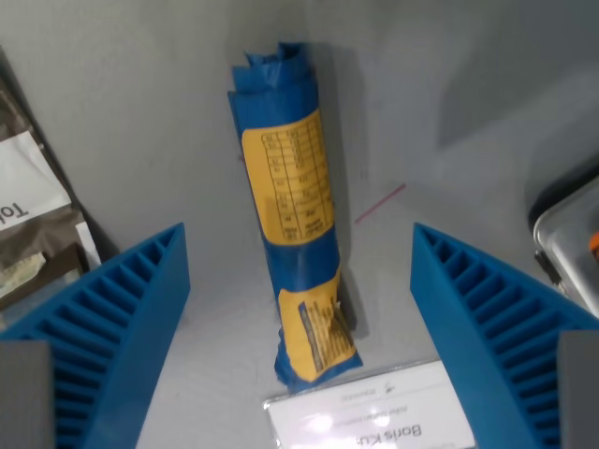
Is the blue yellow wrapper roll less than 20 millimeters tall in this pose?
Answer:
No.
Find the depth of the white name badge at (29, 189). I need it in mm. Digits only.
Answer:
253
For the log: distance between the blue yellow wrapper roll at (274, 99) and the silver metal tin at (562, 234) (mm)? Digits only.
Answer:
137
